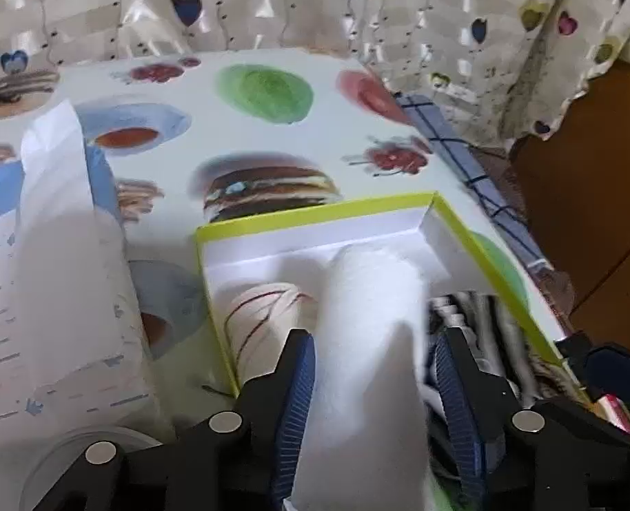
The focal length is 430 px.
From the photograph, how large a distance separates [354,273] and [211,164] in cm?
17.5

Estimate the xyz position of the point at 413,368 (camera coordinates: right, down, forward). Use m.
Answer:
(0.031, 0.037, 0.131)

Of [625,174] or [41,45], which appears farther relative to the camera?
[625,174]

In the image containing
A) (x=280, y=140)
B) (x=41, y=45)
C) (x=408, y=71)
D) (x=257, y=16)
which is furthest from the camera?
(x=408, y=71)

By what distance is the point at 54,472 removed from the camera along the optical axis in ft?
0.335

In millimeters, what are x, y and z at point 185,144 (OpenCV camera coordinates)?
(-98, -81, 299)

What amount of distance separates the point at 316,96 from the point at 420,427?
12.42 inches

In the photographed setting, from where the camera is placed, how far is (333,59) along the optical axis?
414 millimetres

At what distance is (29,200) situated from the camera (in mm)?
141

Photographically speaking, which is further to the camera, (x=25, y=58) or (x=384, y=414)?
(x=25, y=58)

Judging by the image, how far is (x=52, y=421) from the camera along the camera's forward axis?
0.358ft

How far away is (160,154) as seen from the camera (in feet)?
0.941

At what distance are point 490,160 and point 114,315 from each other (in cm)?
73.1

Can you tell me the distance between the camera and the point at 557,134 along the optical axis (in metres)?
0.840

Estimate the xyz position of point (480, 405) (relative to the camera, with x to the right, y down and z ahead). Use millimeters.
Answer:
(34, 32, 80)

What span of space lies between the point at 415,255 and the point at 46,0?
1.609ft

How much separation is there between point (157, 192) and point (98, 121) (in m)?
0.102

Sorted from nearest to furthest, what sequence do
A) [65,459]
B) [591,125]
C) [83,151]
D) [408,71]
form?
[65,459] < [83,151] < [408,71] < [591,125]

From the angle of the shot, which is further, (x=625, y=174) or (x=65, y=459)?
(x=625, y=174)

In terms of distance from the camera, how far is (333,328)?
0.141 meters

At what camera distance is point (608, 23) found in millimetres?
551

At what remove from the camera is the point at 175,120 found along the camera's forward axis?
31.5 cm

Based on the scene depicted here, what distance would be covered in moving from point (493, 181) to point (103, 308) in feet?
2.227
